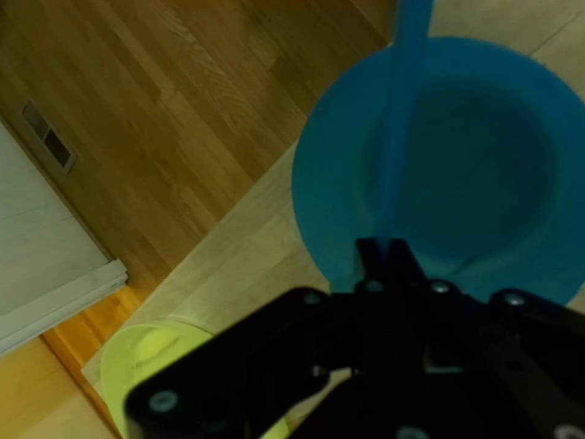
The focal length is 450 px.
the spot at (554, 226)–the round blue plastic bowl at (495, 171) distance (meters): 0.033
the spot at (232, 281) distance to camera (meters): 0.299
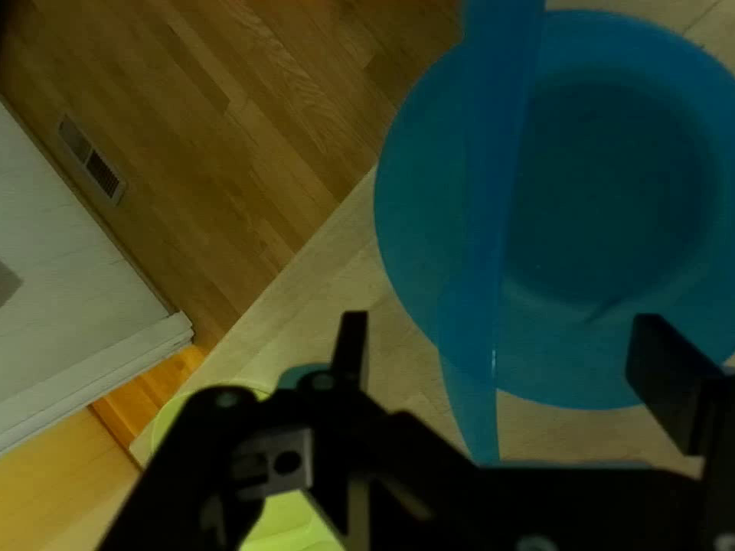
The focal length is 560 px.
the spot at (191, 147)–the spot at (290, 357) distance (meters): 1.407
the spot at (221, 311) distance to camera (meters): 1.776
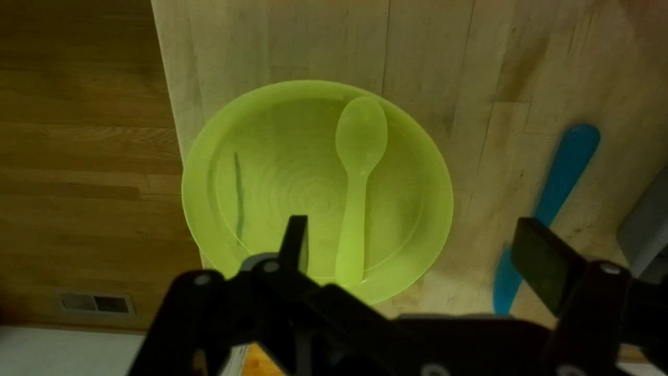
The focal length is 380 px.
the flat blue utensil at (553, 193)–the spot at (262, 209) distance (meters): 0.206
the spot at (37, 162) distance to camera (meters): 1.322
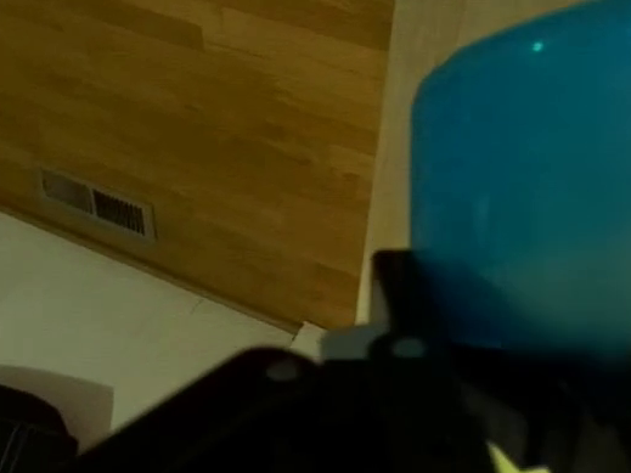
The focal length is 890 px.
the spot at (21, 21)–the spot at (186, 39) distance (meters): 0.399
the spot at (55, 204) distance to camera (meters): 2.155
